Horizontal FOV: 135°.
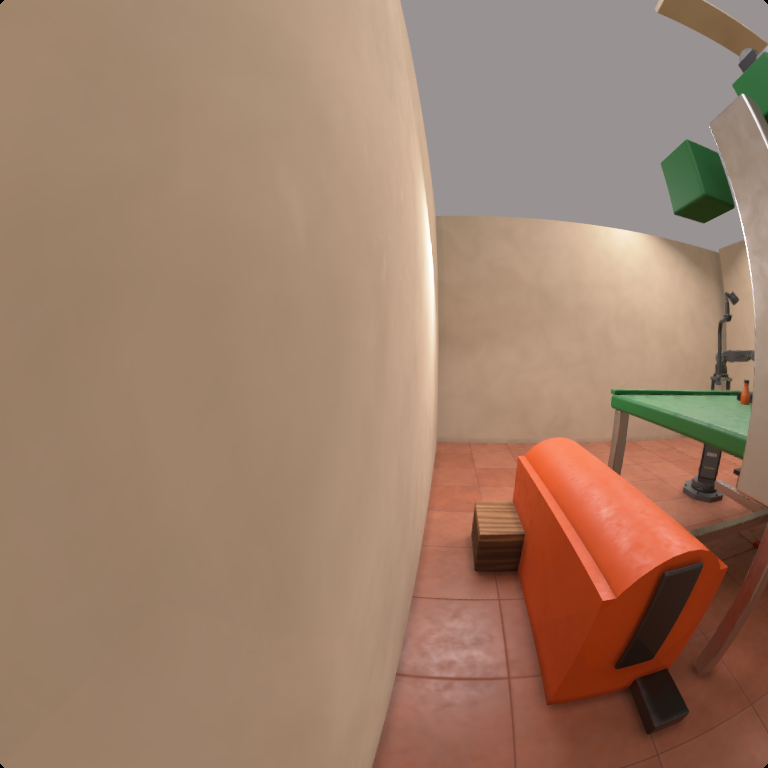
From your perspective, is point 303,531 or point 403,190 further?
point 403,190

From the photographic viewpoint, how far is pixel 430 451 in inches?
81.17

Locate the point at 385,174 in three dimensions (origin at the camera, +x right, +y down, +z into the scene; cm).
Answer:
(0.2, -34.5, 46.0)

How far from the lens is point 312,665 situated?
194mm

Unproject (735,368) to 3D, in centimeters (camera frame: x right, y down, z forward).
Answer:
(456.3, -20.1, 244.1)

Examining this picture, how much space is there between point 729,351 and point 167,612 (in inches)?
113.10

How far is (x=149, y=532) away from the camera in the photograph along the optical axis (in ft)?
0.265

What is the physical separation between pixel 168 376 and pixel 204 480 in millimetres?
45

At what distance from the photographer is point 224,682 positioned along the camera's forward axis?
9.6 cm

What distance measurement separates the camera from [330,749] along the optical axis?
0.198m

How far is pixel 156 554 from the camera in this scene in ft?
0.268

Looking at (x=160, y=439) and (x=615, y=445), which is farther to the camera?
(x=615, y=445)

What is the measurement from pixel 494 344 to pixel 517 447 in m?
1.151

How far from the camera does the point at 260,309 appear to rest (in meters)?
0.154

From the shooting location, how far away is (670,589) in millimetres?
435

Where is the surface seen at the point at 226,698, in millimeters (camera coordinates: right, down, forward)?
(-78, 155, 93)

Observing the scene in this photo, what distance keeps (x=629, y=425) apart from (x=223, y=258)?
4.328 metres

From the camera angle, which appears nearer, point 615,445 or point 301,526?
point 301,526

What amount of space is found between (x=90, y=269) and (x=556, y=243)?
4.025 meters

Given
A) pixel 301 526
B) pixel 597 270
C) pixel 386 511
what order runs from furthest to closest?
pixel 597 270 → pixel 386 511 → pixel 301 526

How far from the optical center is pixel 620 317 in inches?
120.59

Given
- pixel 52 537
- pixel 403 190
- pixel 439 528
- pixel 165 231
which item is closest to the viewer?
pixel 52 537

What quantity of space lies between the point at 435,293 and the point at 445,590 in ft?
7.101
